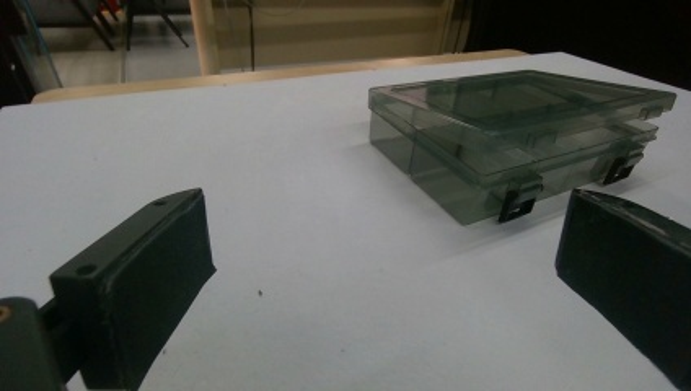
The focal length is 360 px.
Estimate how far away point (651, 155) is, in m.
0.33
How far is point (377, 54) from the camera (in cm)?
181.8
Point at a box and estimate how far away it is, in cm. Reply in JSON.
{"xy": [499, 139], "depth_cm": 20.5}
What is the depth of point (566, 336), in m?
0.17
